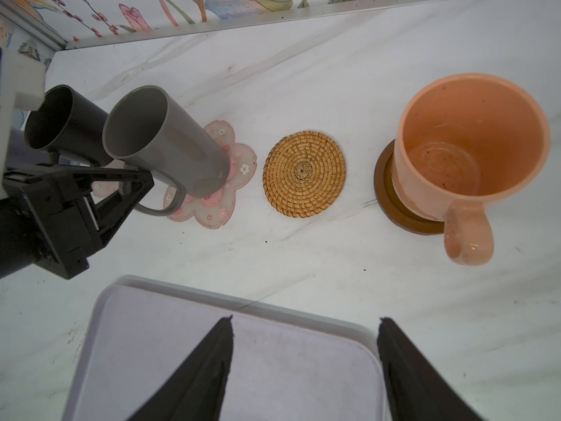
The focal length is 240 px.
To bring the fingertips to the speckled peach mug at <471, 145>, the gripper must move 6.1 in to the right, 1.3 in up and 6.2 in forward.
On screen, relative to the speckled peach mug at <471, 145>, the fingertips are lower.
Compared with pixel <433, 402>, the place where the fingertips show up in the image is higher.
